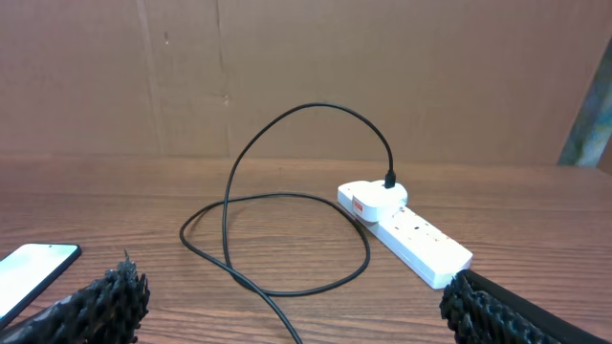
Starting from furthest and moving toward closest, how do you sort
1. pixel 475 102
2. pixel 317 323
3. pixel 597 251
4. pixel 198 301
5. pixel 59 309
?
pixel 475 102, pixel 597 251, pixel 198 301, pixel 317 323, pixel 59 309

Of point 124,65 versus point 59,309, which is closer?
point 59,309

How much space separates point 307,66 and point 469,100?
0.304 metres

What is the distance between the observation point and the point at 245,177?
1.835 feet

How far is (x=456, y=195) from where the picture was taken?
0.501 meters

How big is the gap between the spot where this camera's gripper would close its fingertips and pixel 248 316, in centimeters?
23.1

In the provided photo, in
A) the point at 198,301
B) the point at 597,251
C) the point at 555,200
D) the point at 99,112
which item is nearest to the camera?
the point at 198,301

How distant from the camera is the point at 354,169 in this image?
585mm

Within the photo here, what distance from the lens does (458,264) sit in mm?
323

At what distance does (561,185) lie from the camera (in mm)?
533

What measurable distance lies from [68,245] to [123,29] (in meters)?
0.384

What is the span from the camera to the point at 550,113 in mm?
571

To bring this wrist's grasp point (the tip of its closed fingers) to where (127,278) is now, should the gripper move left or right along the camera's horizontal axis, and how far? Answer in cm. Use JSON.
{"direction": "left", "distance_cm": 4.8}

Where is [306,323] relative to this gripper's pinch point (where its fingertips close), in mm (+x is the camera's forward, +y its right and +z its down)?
(193, 3, 107)

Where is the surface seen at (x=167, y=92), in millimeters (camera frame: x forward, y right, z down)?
(593, -260, -151)

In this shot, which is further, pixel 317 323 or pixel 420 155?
pixel 420 155

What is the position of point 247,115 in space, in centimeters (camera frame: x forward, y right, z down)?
(60.5, -10.9, -10.8)

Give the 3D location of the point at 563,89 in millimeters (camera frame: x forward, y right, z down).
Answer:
(552, 468, -146)

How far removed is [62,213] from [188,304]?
0.942 ft

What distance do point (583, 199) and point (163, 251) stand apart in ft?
2.064

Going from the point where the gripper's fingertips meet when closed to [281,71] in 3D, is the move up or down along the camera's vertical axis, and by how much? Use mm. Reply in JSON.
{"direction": "up", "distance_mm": 217}

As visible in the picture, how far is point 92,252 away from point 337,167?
0.403 meters

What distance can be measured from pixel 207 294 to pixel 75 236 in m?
0.223

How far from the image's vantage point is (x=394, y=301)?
31.0 centimetres

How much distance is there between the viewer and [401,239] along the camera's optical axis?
0.361 meters

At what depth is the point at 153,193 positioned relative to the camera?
50.5 cm
